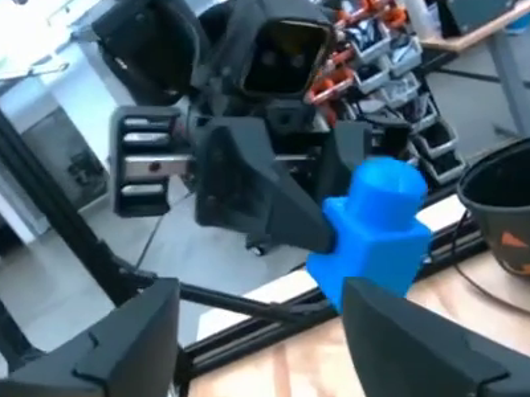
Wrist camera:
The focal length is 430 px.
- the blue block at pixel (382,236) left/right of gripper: Right
